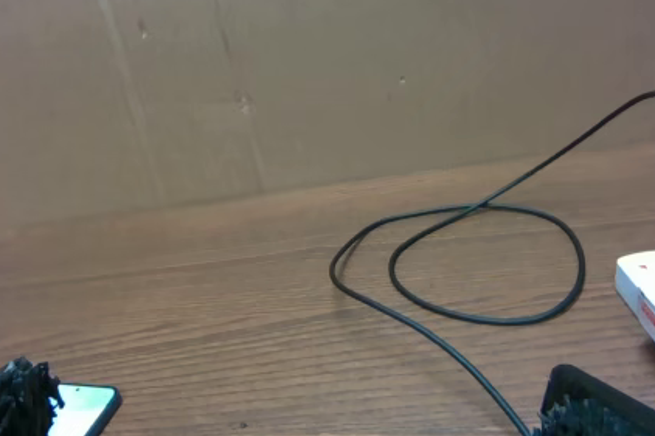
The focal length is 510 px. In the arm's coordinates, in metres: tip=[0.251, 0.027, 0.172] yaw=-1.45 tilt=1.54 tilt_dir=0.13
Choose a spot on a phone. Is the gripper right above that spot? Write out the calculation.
Phone: pixel (93, 401)
Going straight down, the gripper lands: below the picture
Error right in the picture ≈ -0.189 m
Error up in the picture ≈ 0.189 m
Picture right, in the arm's axes = (cos(yaw), sin(yaw)) = (cos(-1.45), sin(-1.45)) = (0.121, -0.993)
Picture up, in the arm's axes = (-sin(yaw), cos(yaw)) = (0.993, 0.121)
Move = error right × picture right + error up × picture up = -0.189 × (0.121, -0.993) + 0.189 × (0.993, 0.121) = (0.165, 0.211) m
New position = tip + move = (0.251, 0.027) + (0.165, 0.211) = (0.416, 0.238) m
Length of the move = √(0.165² + 0.211²) = 0.268 m
Lined up (within 0.02 m)? 0.268 ≥ 0.02, so no
